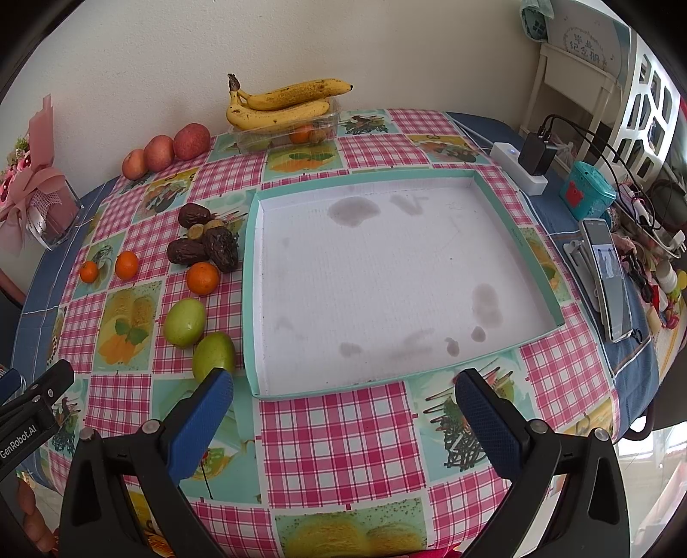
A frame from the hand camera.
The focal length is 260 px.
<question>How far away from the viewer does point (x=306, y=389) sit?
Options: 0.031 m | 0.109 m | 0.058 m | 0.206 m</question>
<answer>0.206 m</answer>
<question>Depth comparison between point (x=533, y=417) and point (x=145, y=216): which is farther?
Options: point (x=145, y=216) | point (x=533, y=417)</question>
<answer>point (x=145, y=216)</answer>
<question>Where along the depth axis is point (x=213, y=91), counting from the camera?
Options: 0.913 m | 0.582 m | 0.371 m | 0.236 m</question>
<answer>0.371 m</answer>
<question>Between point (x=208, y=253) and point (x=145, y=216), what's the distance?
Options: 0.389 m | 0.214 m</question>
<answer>0.214 m</answer>
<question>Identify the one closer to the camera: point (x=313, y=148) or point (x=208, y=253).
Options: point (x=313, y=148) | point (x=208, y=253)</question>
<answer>point (x=208, y=253)</answer>
